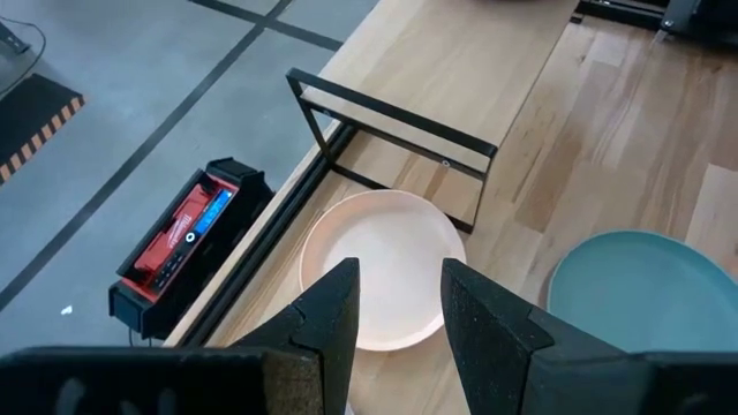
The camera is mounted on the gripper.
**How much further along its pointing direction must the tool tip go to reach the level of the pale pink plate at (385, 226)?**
Approx. 0.328 metres.

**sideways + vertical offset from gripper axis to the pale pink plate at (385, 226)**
Right: 0.006 metres and down: 0.119 metres.

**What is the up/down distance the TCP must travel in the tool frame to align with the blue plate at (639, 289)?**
Down: 0.154 metres.

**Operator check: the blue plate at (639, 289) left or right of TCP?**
Right.

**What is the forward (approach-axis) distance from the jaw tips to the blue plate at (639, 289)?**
Approx. 0.239 metres.

